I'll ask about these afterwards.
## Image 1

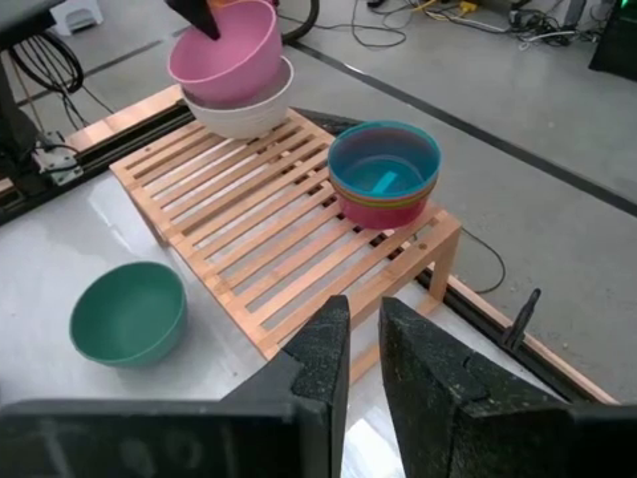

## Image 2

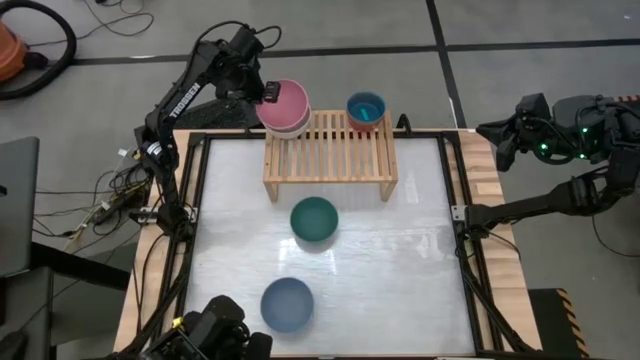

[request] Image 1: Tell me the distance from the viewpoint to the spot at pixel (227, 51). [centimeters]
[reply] 58.7 cm
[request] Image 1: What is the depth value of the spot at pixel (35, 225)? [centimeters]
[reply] 82.7 cm
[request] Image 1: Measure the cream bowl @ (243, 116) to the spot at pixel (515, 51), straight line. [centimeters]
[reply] 270.5 cm
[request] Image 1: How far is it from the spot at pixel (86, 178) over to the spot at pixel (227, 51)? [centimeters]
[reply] 49.4 cm
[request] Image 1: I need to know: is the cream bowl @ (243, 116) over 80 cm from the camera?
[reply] no
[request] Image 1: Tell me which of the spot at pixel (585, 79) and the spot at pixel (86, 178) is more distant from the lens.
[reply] the spot at pixel (585, 79)
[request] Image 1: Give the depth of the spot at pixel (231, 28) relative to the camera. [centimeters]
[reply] 57.9 cm
